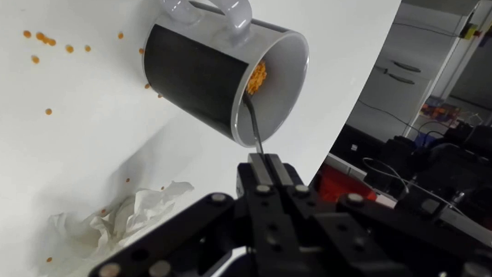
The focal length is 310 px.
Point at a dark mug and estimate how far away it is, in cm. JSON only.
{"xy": [209, 43], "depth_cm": 20.7}
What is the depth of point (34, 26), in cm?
18.3
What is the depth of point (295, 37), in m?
0.210
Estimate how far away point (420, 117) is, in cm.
236.8
